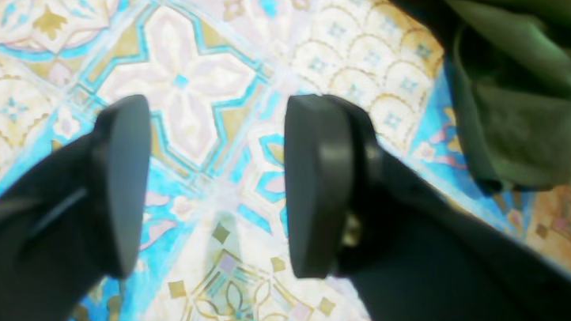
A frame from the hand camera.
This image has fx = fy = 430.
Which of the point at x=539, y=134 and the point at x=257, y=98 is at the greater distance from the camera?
Looks like the point at x=539, y=134.
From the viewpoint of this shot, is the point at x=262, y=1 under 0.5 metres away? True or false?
True.
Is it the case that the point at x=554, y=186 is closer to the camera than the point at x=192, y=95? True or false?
False.
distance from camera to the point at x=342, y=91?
0.265 metres from the camera.
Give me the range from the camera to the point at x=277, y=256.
0.226 metres or so.
